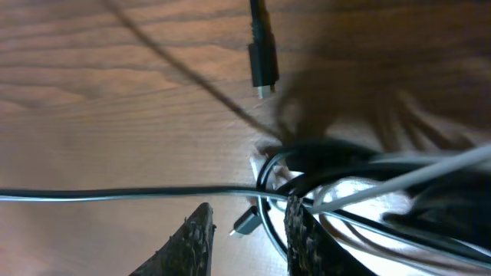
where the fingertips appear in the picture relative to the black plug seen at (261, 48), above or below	below
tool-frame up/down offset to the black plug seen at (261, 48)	60 mm up
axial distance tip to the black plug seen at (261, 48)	59 mm
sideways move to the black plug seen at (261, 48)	9 mm right
